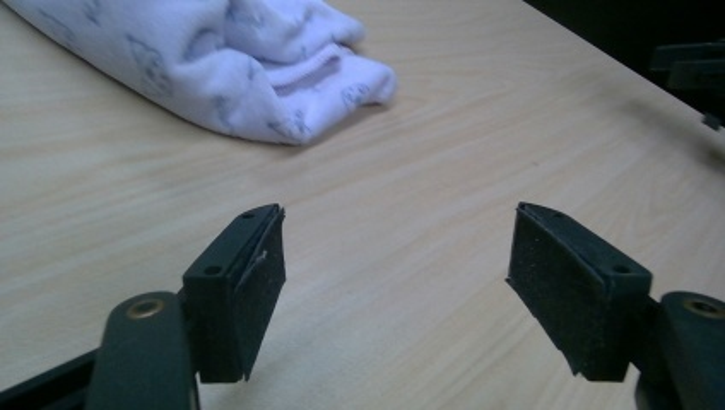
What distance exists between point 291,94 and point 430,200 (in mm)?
97

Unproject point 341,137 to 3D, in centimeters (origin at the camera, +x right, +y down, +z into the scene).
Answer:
(-1.2, -3.9, 21.8)

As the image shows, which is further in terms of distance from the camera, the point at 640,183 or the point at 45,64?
the point at 640,183

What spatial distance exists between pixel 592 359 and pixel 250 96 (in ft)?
0.56

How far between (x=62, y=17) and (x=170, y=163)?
0.09 meters

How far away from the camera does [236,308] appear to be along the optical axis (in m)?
0.07

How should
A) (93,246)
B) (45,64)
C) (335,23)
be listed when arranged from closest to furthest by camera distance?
(93,246) → (45,64) → (335,23)

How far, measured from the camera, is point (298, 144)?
0.651ft

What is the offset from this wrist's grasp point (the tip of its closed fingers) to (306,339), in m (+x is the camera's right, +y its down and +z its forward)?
(-0.030, 0.043, 0.023)

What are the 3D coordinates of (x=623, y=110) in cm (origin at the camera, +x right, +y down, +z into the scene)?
(28.9, -10.4, 40.5)

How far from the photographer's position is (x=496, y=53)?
1.281 feet

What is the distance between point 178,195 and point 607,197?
0.28 meters

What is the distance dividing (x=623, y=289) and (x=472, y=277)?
0.377ft

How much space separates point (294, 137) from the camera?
7.59 inches

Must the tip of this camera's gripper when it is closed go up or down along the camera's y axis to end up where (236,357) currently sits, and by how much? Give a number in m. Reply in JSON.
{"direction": "down", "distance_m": 0.022}

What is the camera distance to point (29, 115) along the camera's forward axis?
0.528 ft

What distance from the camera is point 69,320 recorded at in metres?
0.12

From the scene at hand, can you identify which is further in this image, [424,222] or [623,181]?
[623,181]

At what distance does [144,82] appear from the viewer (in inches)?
6.94

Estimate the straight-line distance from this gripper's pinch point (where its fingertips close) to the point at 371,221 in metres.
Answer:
0.07

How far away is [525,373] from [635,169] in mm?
254

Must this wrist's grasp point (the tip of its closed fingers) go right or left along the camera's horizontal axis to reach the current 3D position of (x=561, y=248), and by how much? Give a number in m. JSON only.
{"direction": "right", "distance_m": 0.032}

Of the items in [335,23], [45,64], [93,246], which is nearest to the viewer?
[93,246]

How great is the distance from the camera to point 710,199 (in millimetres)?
328

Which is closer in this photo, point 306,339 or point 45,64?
point 306,339

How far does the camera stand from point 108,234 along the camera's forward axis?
5.41 inches

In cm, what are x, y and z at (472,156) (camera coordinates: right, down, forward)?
(7.5, -3.2, 24.7)
